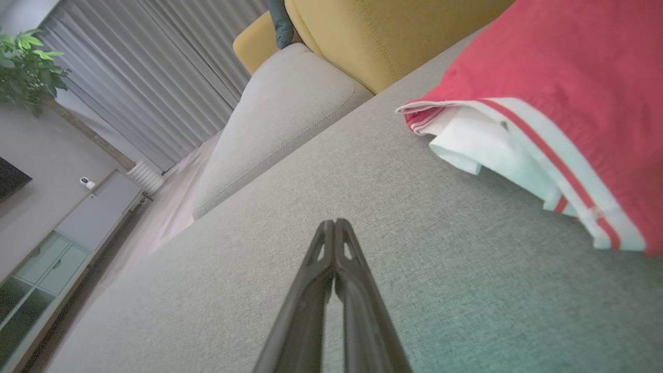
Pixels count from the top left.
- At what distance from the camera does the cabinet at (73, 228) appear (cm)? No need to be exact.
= 201
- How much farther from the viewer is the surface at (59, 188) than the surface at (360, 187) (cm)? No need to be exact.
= 213
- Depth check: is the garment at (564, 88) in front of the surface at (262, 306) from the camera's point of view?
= Yes
